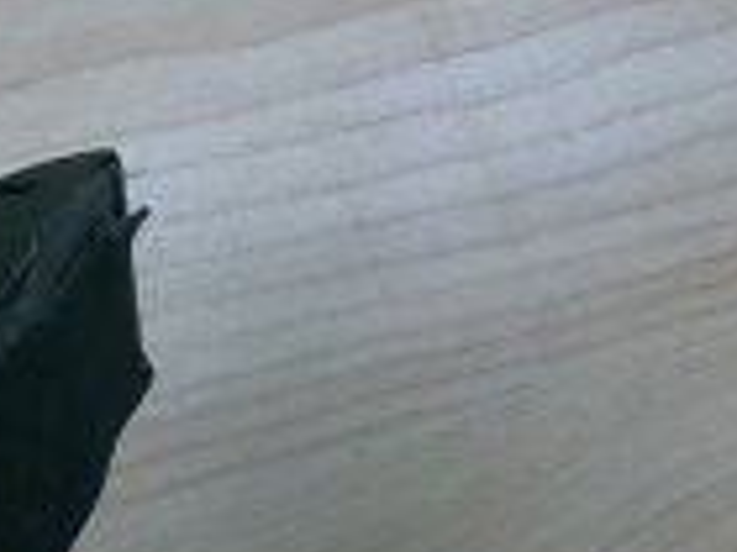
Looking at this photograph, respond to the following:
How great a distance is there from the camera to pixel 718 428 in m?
0.16

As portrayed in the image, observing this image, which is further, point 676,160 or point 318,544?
point 676,160

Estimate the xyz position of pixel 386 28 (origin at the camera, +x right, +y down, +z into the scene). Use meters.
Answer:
(0.003, -0.041, 0.187)

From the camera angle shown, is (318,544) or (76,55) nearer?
(318,544)

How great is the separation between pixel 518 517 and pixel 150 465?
0.167 ft

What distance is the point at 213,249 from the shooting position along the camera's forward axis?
171 millimetres

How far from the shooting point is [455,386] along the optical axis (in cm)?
16.5

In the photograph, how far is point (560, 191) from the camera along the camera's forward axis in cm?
17.7

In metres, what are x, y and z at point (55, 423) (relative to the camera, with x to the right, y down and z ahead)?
(-0.024, 0.011, 0.090)

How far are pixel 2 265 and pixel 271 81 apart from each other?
100 millimetres

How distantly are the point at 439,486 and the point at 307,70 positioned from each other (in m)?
0.07

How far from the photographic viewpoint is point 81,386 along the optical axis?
9.5 cm

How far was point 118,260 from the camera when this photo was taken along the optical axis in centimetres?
10.3

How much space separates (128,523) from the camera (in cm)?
15.5

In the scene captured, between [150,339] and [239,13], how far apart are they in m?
0.06

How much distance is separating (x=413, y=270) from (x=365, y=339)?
13 millimetres

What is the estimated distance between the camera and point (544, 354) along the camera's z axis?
167 millimetres

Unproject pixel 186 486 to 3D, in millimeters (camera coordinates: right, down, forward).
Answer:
(-24, 28, 157)

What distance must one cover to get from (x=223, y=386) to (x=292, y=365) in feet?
0.03

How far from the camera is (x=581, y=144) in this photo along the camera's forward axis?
181mm
